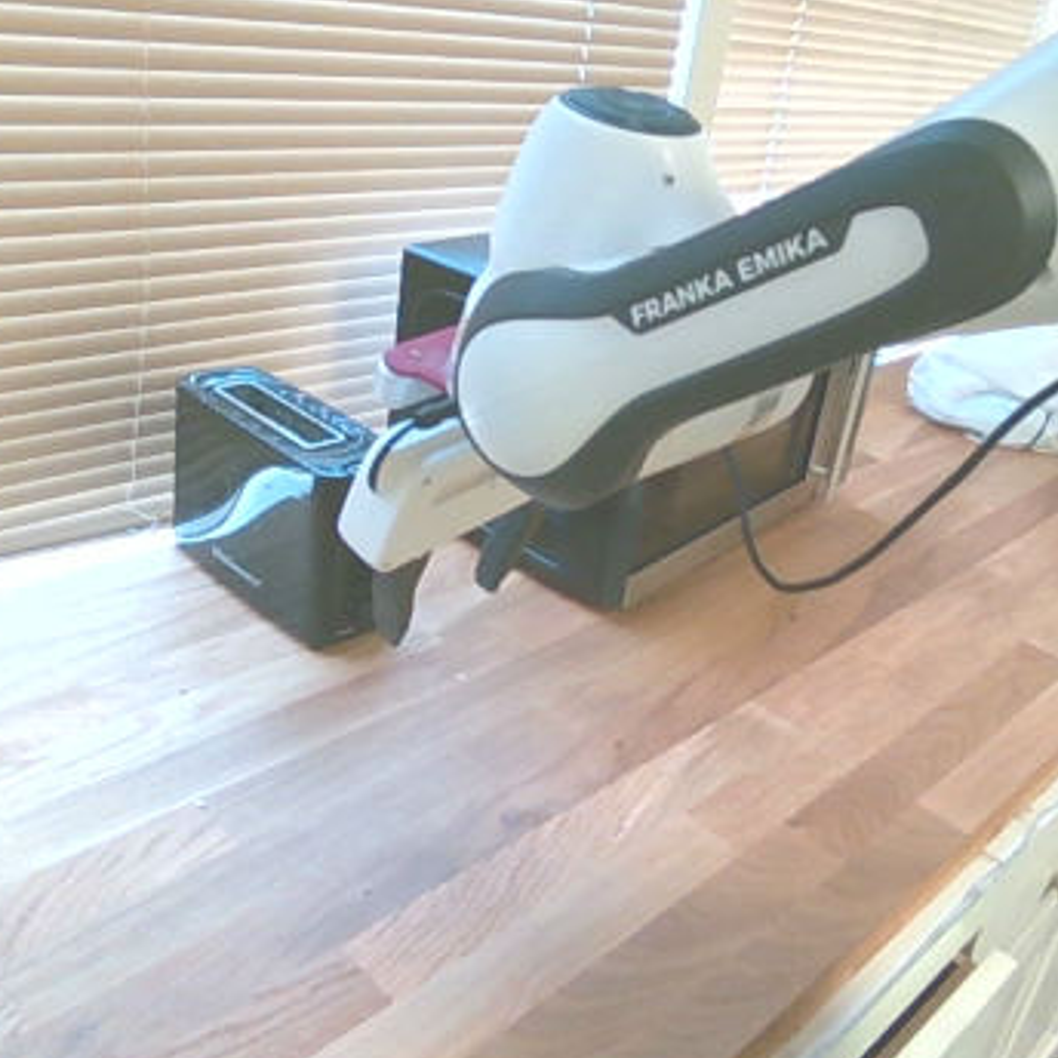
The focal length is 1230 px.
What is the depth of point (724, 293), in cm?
42.8
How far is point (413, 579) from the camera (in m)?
0.694
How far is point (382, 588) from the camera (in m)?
0.712
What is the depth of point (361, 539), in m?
0.633
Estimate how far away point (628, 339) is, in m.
0.454
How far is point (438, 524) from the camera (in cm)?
65.5
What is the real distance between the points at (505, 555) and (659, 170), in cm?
30.9
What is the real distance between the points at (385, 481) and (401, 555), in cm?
5.0
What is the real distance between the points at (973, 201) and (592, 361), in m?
0.151
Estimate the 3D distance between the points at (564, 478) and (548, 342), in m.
0.055
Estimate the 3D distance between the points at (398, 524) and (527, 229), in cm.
16.2
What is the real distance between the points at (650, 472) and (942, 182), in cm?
18.2
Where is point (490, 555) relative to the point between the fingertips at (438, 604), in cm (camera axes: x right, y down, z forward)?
3.2, -3.0, 1.5
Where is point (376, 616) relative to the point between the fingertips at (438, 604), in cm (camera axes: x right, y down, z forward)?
-3.2, 0.4, -3.9
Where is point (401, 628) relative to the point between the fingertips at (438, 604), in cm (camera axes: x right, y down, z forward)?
-1.6, 1.0, -4.8
